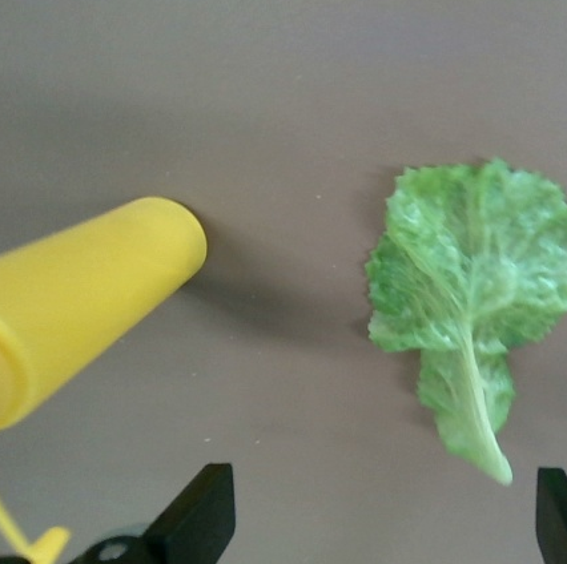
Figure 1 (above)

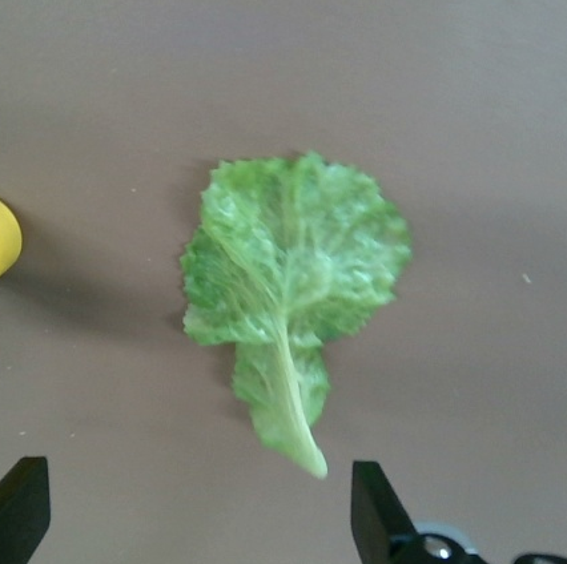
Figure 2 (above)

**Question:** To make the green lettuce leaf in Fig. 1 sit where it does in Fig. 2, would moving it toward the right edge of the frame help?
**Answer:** No

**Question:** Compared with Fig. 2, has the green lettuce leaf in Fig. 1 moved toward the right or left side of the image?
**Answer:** Right

